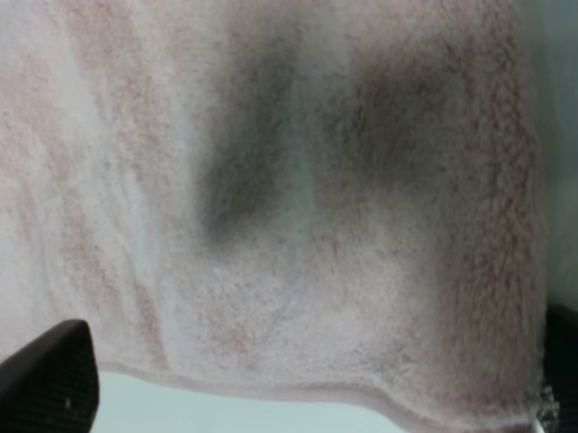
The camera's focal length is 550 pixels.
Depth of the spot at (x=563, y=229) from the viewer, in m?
0.104 m

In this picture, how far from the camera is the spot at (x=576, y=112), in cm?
9.7 cm

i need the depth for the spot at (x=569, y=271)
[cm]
10.6 cm

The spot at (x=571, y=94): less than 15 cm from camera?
Yes

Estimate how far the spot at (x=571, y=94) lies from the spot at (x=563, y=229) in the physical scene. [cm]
2.5 cm

